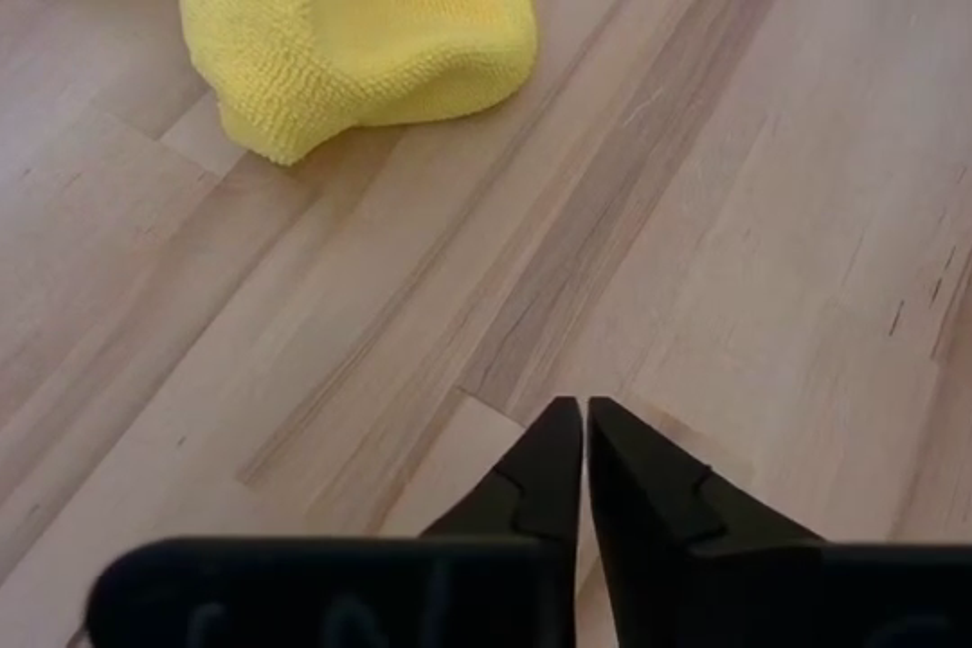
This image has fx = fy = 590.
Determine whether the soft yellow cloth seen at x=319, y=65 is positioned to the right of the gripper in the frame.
No.
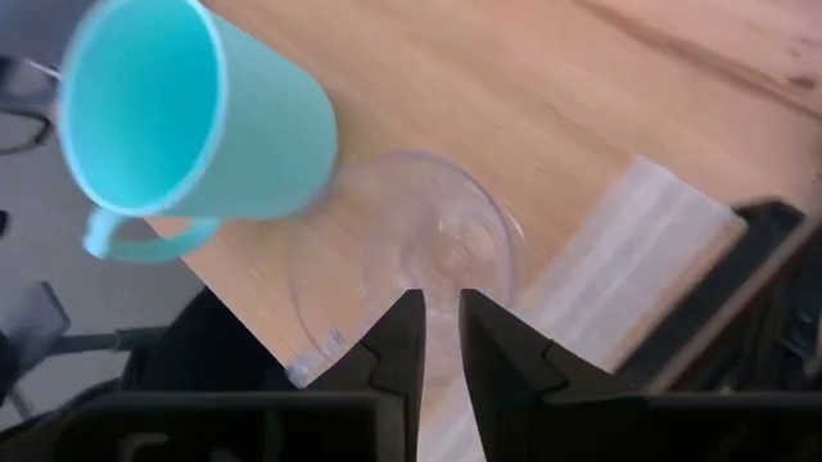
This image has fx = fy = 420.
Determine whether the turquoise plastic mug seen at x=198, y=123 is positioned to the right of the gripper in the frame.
No.
